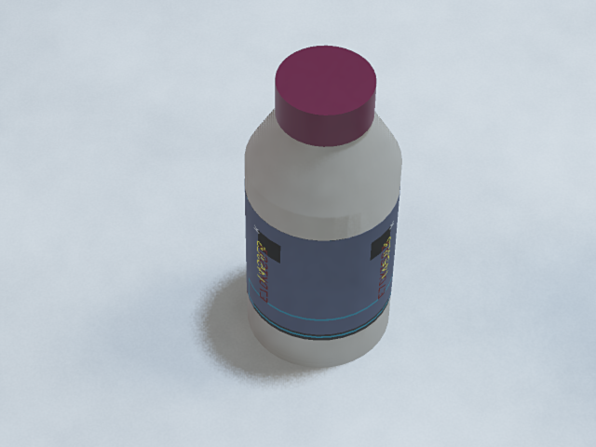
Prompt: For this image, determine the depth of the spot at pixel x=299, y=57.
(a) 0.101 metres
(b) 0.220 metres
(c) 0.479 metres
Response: c

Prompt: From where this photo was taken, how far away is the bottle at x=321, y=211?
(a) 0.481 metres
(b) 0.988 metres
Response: a

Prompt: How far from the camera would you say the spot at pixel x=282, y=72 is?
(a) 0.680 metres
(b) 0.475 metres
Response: b

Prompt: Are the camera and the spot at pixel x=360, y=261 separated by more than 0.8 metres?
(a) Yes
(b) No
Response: b

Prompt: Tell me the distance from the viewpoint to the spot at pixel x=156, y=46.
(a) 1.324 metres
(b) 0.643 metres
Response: b

